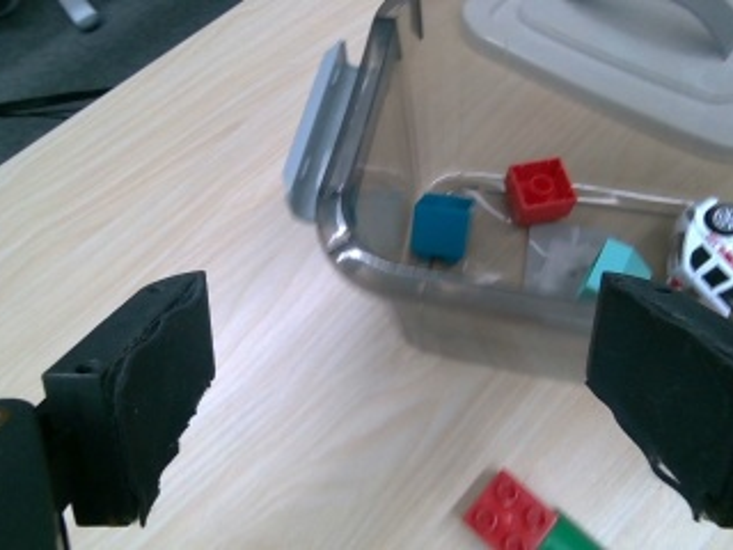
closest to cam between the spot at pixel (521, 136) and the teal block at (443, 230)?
The teal block at (443, 230), by the look of it.
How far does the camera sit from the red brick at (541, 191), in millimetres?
Roughly 305 millimetres from the viewpoint.
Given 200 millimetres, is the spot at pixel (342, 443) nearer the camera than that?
No
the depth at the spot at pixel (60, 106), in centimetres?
I'd say 132.5 centimetres.
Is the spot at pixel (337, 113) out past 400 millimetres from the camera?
No
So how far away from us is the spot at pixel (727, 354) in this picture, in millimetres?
It's 67 millimetres away.
